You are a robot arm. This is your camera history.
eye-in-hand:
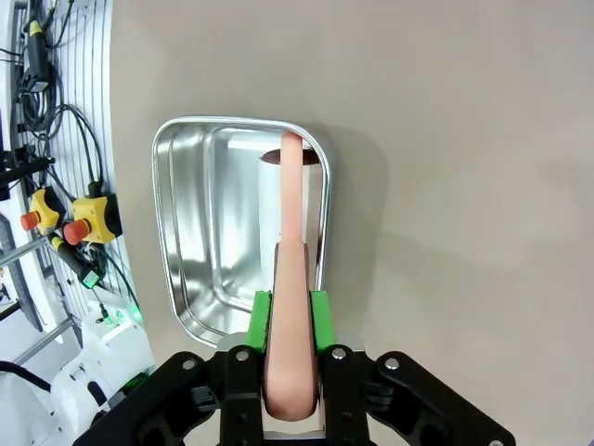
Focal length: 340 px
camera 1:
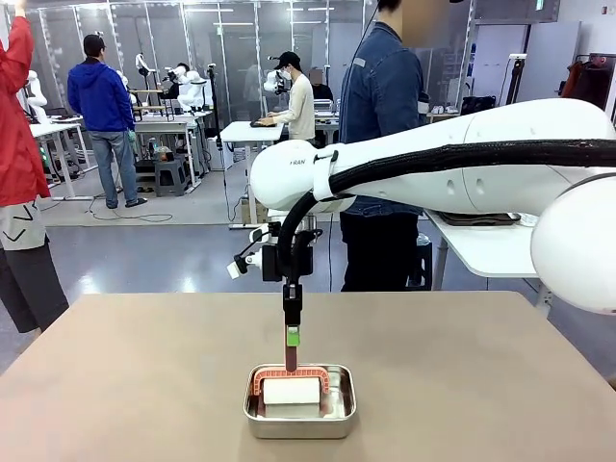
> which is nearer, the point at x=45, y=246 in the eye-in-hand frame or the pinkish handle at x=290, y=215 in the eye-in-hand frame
The pinkish handle at x=290, y=215 in the eye-in-hand frame.
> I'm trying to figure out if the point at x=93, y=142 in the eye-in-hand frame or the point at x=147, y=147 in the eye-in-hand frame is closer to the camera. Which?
The point at x=147, y=147 in the eye-in-hand frame.
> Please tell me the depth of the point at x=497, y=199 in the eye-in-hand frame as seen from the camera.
20.1 centimetres.
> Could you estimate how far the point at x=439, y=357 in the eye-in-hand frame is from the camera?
26.0 centimetres.
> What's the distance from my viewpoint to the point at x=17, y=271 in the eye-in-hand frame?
79.3 centimetres.
